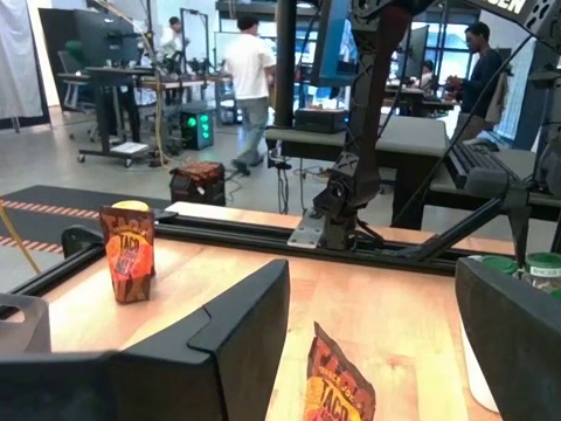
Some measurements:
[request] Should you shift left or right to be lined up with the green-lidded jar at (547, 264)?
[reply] right
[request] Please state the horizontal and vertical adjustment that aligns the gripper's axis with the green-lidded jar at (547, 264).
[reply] right: 20.9 cm / down: 12.7 cm
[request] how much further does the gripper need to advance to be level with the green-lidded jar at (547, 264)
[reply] ~25.2 cm
